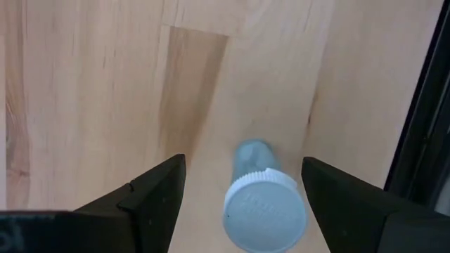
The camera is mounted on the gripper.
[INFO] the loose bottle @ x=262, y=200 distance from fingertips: 0.032 meters.
